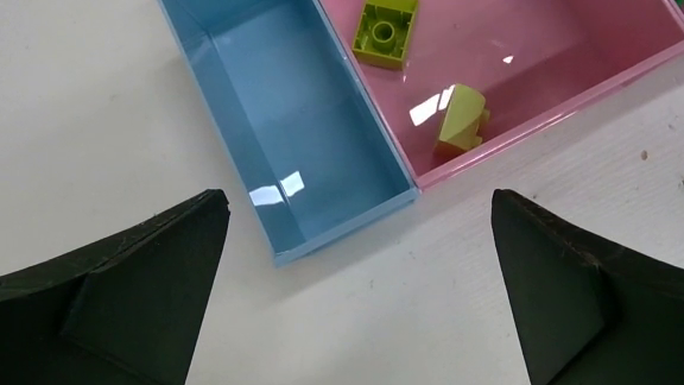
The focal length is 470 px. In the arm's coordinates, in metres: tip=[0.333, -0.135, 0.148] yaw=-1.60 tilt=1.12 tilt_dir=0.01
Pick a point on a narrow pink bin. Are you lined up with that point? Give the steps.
Narrow pink bin: at (543, 14)
Spot straight below the gripper: (372, 215)
Offset right in the picture ≈ 0.103 m
Offset up in the picture ≈ 0.130 m
Picture right, in the arm's axes = (cos(yaw), sin(yaw)) = (cos(-1.60), sin(-1.60)) = (-0.029, -1.000)
Picture up, in the arm's axes = (-sin(yaw), cos(yaw)) = (1.000, -0.029)
Move = offset right × picture right + offset up × picture up = 0.103 × (-0.029, -1.000) + 0.130 × (1.000, -0.029) = (0.127, -0.107) m
Goal = tip + move = (0.333, -0.135) + (0.127, -0.107) = (0.460, -0.242) m
Length of the move = √(0.127² + (-0.107)²) = 0.166 m
Lined up (within 0.02 m)? 0.166 ≥ 0.02, so no
